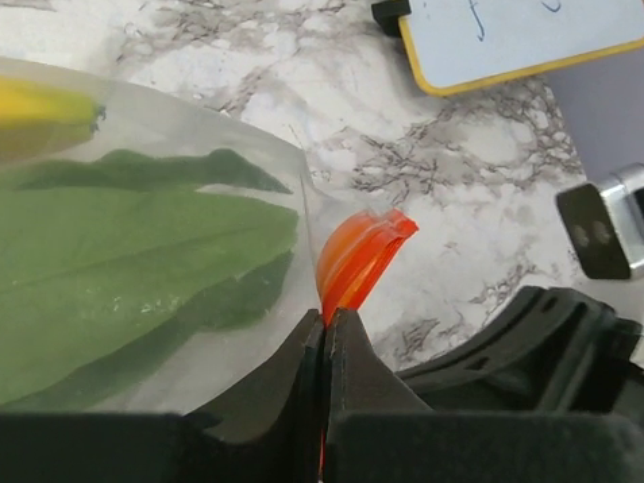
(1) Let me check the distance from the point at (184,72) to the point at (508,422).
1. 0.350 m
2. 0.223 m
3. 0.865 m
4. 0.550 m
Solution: 1
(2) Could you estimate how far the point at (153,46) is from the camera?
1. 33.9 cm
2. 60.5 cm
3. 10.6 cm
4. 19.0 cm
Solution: 1
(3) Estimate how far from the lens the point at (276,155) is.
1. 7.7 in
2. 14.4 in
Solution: 2
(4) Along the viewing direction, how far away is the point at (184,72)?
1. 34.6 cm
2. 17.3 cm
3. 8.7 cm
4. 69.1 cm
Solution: 1
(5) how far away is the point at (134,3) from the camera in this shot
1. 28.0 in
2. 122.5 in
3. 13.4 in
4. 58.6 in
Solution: 3
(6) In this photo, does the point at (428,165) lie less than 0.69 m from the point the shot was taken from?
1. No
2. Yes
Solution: 2
